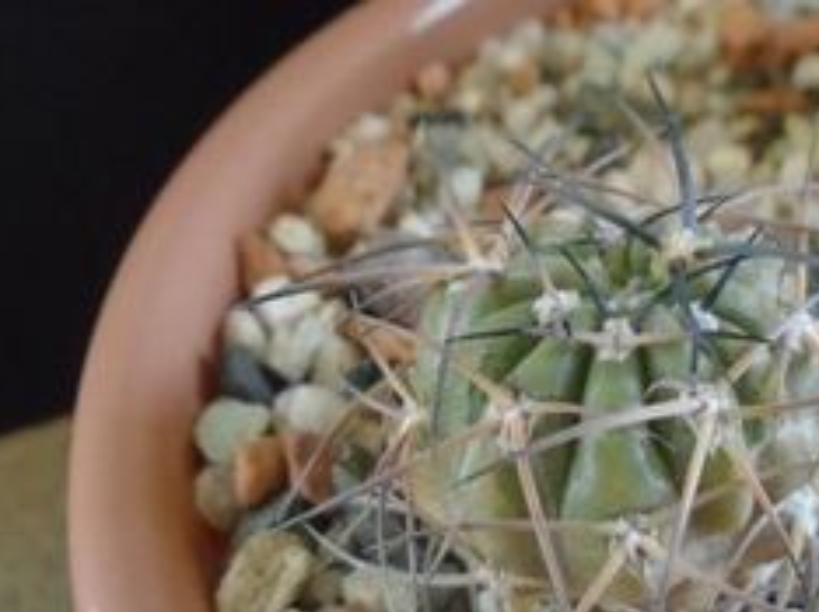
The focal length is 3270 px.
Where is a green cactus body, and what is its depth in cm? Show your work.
Location: (596, 379)
Opposite edges: (421, 438), (817, 361)
Span in the image = sqrt((817 - 421)^2 + (438 - 361)^2) = 403 px
Actual span ≈ 3.5 cm
Depth = focal length * actual span / span in the image = 3270 * 3.5 / 403 = 28.4 cm
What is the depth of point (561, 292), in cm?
28.4
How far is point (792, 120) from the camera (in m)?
0.372
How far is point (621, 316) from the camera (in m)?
0.281
